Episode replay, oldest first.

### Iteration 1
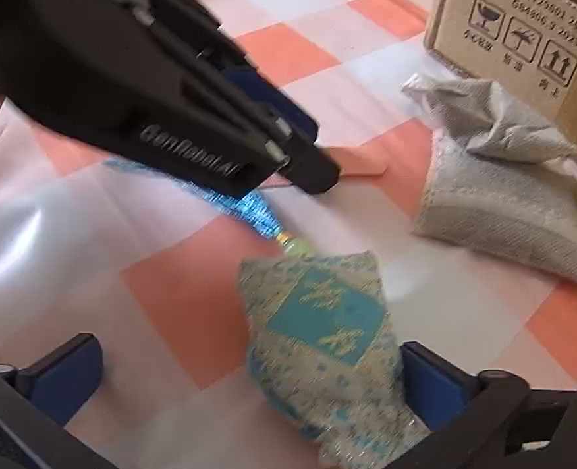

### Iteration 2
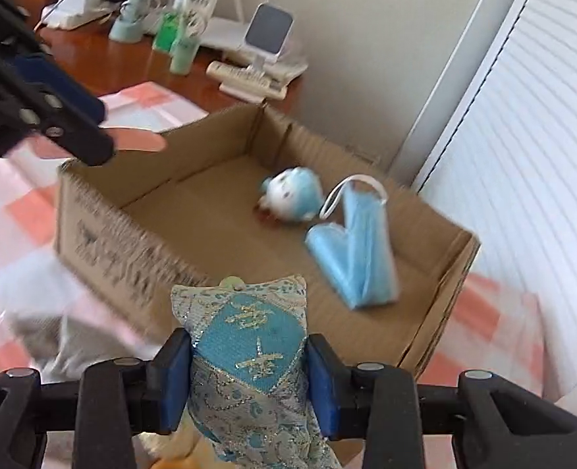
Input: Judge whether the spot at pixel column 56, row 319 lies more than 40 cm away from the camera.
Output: no
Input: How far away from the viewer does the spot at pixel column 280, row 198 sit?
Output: 42.2 cm
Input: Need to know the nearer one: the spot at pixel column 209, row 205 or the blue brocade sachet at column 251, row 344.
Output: the blue brocade sachet at column 251, row 344
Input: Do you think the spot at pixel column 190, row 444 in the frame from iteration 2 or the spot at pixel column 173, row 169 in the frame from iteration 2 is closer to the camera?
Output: the spot at pixel column 190, row 444 in the frame from iteration 2
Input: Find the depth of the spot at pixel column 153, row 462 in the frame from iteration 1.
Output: 13.4 cm
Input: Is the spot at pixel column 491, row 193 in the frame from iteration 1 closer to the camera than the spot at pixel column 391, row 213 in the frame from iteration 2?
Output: yes
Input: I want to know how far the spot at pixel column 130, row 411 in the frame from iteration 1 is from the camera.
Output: 14.2 cm
